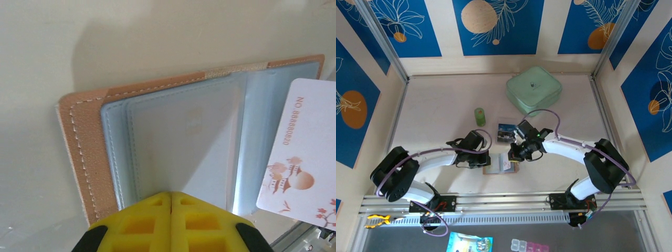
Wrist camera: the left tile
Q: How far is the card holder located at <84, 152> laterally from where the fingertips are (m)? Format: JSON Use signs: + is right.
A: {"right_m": -0.031}
